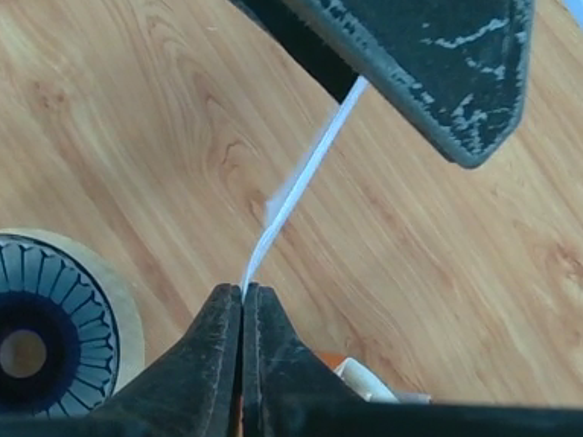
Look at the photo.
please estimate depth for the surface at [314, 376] 9.0 cm.
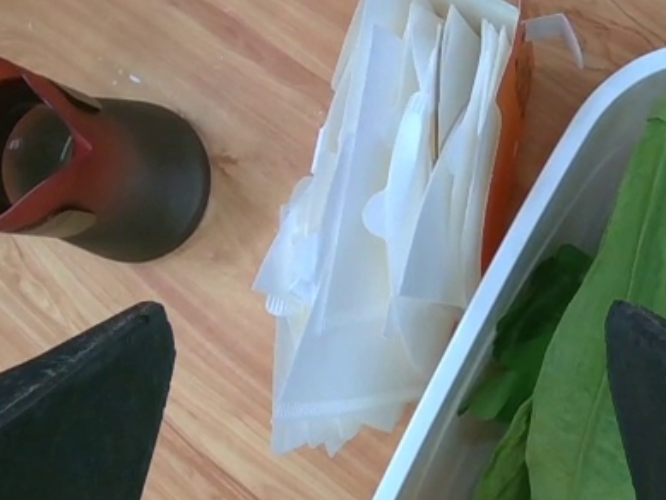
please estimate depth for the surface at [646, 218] 27.0 cm.
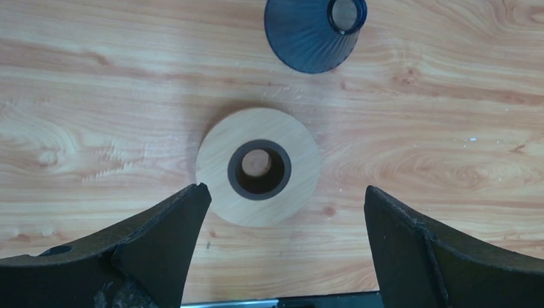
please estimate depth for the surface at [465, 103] 35.4 cm.
